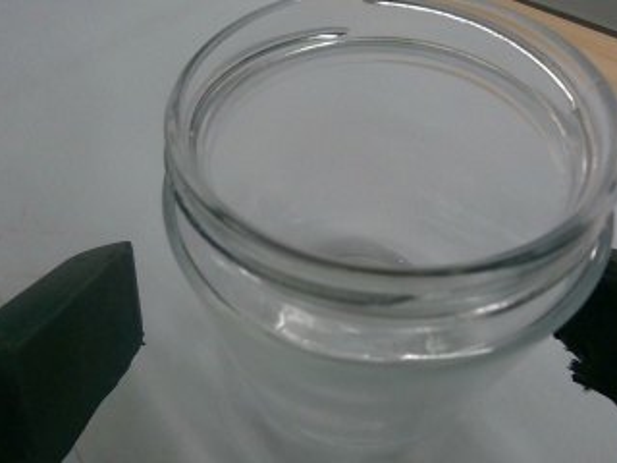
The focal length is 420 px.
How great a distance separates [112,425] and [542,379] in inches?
5.78

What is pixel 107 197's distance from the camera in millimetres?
198

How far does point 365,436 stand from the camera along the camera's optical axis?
0.123 m

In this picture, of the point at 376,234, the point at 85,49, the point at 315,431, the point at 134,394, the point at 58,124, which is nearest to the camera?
the point at 315,431

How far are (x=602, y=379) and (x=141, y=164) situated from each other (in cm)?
20.2

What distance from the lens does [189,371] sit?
0.149 m

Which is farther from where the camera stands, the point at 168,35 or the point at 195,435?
the point at 168,35

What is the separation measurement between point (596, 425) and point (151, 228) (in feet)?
0.600

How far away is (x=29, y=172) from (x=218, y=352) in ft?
0.471

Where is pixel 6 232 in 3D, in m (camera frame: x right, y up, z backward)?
(-0.137, 0.000, -0.189)

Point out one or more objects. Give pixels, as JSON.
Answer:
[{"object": "empty clear glass jar", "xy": [392, 222]}]

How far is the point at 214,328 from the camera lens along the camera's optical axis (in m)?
0.157

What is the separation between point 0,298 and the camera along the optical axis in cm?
16.9

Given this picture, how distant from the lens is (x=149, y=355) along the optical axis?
0.503ft

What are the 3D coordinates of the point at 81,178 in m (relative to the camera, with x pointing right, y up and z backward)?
(-0.112, 0.026, -0.206)

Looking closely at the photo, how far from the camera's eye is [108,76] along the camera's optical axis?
256 mm

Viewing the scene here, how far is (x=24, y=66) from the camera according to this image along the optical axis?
265 millimetres

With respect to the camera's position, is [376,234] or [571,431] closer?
[571,431]
